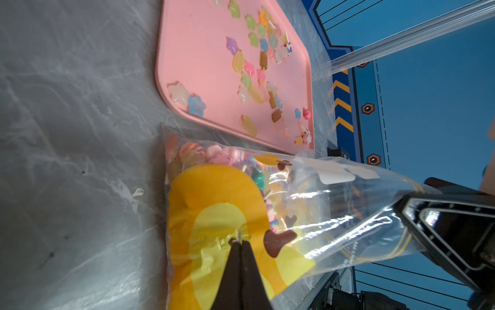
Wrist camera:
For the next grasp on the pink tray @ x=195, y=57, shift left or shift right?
Left
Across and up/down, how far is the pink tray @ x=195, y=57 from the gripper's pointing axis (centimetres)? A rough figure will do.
5 centimetres to the left and 9 centimetres up
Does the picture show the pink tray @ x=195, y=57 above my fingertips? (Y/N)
Y
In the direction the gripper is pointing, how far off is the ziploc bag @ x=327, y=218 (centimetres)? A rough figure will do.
4 centimetres
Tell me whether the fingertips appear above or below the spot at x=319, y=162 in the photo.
Below
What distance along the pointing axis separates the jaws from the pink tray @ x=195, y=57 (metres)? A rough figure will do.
0.15 metres
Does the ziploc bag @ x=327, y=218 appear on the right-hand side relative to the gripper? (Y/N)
Y
